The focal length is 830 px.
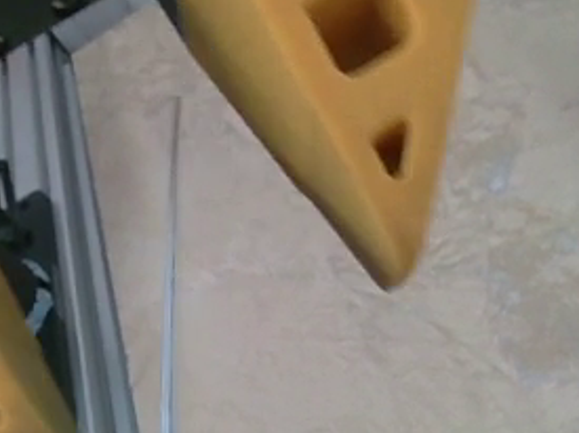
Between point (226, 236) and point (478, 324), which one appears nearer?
point (478, 324)

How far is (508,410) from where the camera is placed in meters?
0.34

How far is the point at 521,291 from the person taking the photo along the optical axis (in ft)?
1.23

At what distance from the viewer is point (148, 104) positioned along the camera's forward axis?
1.909ft

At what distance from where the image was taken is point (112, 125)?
587mm

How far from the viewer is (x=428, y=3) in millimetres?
97

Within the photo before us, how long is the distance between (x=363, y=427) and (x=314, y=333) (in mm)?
57

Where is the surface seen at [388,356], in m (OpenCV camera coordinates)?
(0.044, 0.063, 0.382)

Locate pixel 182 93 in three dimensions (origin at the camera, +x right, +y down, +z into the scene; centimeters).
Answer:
(-7.5, -8.5, 57.0)

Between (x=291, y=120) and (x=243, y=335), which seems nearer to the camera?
(x=291, y=120)

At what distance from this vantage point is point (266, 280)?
43.9 centimetres

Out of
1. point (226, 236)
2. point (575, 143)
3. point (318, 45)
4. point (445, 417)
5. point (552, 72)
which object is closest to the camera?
point (318, 45)

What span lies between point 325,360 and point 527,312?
92 mm

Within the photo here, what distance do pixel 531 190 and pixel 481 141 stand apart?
4.3 centimetres

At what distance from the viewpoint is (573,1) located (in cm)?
46.2

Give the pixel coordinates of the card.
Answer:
[171,295]

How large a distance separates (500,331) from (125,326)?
207 mm

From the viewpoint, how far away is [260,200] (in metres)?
0.48
